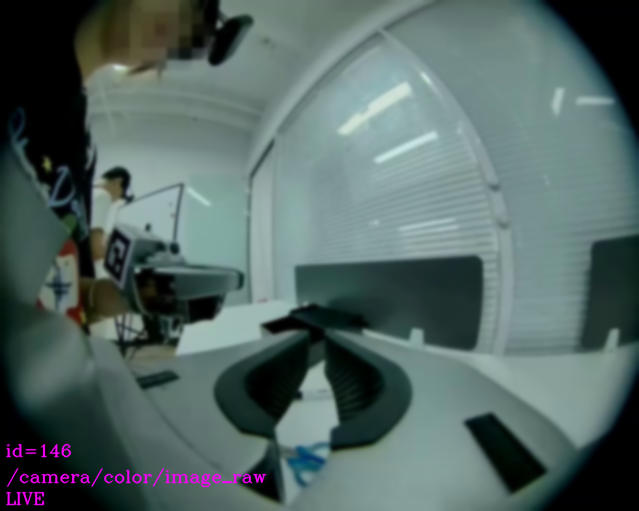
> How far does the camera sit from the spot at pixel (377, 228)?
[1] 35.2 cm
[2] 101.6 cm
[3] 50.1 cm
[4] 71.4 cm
[3] 50.1 cm
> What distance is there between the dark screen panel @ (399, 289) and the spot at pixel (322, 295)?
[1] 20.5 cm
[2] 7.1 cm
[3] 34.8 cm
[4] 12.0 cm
[3] 34.8 cm
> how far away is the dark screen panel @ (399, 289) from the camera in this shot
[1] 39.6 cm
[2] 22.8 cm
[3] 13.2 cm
[1] 39.6 cm
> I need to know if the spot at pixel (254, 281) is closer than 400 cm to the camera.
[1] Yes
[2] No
[1] Yes
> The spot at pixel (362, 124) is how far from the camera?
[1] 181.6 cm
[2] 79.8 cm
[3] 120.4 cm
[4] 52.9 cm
[4] 52.9 cm
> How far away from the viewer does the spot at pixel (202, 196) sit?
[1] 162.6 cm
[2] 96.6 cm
[1] 162.6 cm
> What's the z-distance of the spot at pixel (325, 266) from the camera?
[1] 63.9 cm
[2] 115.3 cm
[1] 63.9 cm
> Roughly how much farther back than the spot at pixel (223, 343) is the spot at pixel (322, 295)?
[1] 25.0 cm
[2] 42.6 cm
[1] 25.0 cm
